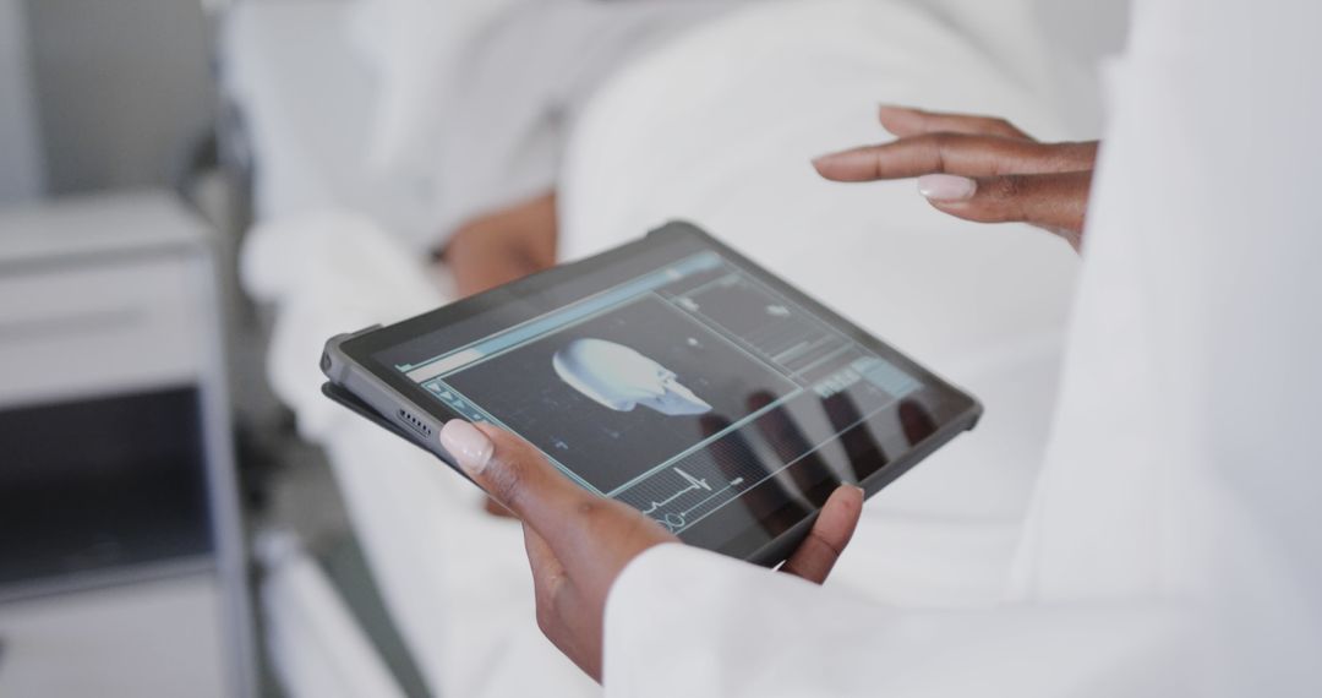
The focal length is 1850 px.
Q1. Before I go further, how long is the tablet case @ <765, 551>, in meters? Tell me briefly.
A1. close to 0.255 m

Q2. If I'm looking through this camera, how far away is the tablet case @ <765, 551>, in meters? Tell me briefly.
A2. That's 0.712 m.

